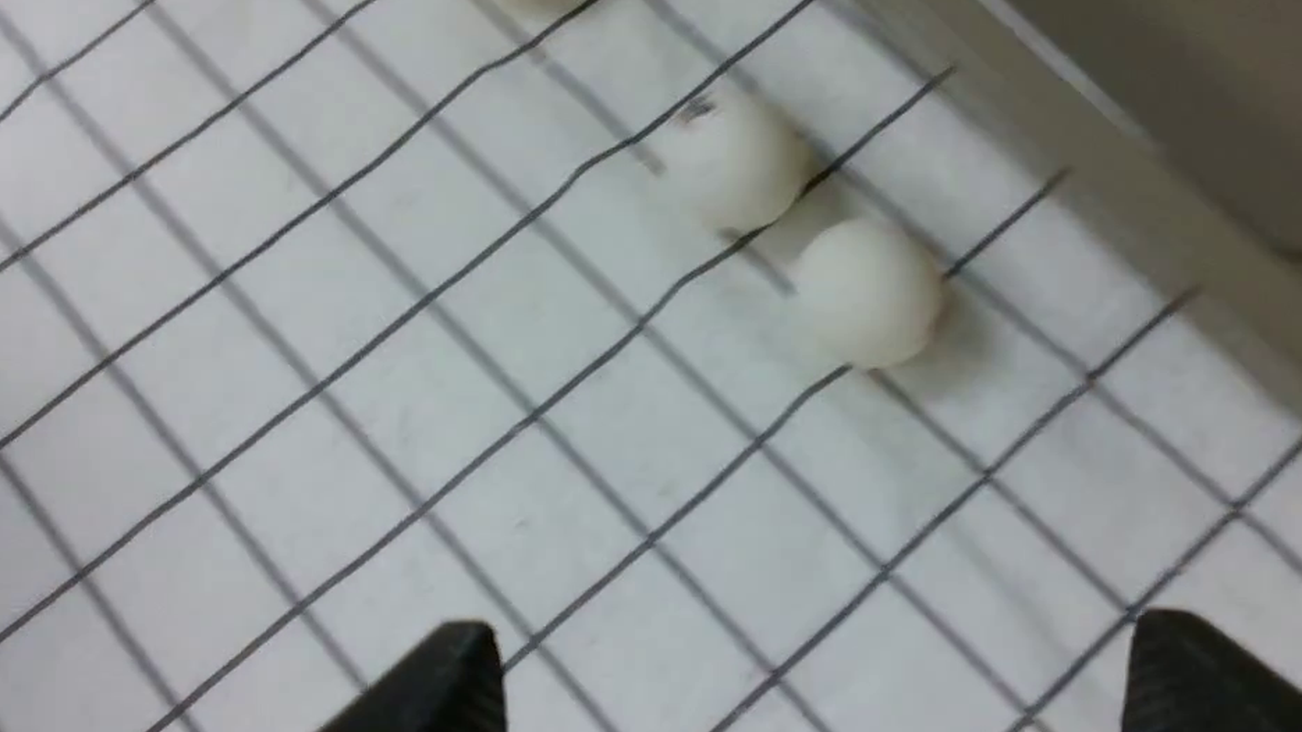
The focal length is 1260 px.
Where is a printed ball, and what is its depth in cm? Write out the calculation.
Location: (733, 160)
Edges: (681, 105), (783, 213)
Span in pixels = √((783 - 681)² + (213 - 105)²) = 149 px
Real span ≈ 4.0 cm
Distance = focal length · real span / span in pixels = 1260 · 4.0 / 149 = 33.8 cm
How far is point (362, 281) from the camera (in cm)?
36.4
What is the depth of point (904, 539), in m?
0.326
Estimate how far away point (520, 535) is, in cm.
33.3
